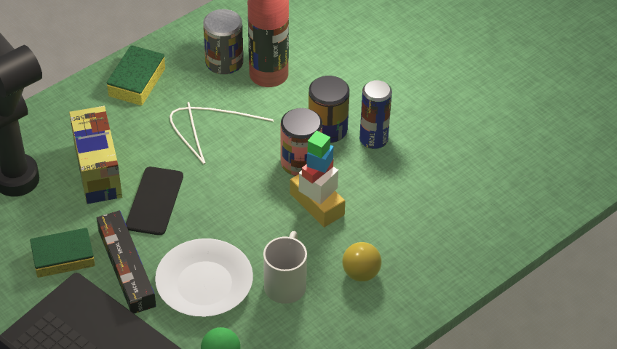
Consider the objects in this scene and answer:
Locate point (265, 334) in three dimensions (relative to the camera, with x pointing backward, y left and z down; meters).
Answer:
(-2.359, 0.070, 0.264)

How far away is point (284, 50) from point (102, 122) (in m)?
0.378

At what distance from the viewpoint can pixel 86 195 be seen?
2.517 m

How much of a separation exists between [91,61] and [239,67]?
124.8cm

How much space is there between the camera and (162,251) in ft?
8.099

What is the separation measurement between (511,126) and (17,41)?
5.815 feet

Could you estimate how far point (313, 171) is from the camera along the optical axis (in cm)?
244.4

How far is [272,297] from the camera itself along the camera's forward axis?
239.9 cm

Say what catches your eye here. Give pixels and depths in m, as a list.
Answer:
- sponge [136, 75]: 2.696 m
- can [297, 137]: 2.504 m

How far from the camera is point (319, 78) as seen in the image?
8.517ft

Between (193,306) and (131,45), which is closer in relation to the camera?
(193,306)

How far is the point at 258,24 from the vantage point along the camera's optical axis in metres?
2.616

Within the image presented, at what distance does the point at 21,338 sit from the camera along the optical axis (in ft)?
7.647

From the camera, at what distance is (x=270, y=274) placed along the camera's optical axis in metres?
2.354

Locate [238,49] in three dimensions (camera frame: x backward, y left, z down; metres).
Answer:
(-2.718, 0.134, -0.238)

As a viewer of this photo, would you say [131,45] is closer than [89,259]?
No

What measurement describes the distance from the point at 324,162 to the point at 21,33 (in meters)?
1.801
